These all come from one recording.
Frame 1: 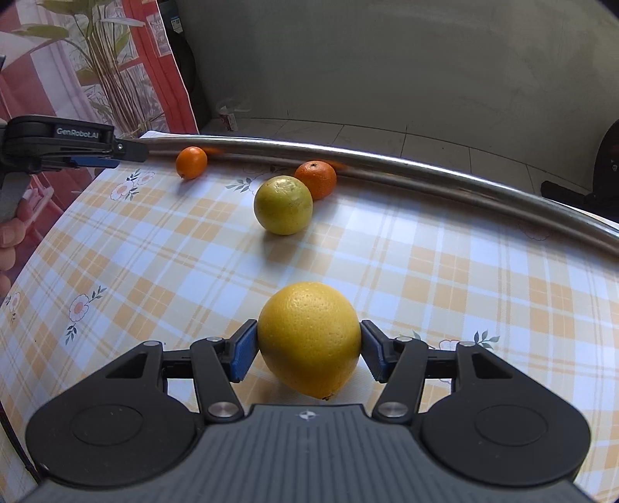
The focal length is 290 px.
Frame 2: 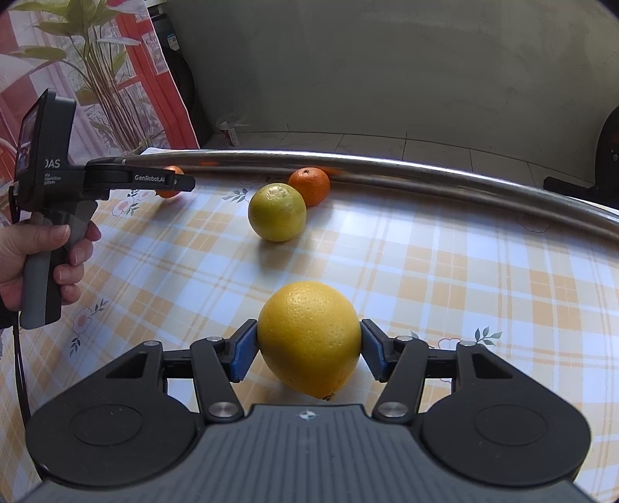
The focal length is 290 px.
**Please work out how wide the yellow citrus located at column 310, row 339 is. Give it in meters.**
Around 0.048 metres.

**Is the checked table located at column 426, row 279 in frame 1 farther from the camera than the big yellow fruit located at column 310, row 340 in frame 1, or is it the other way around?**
The checked table.

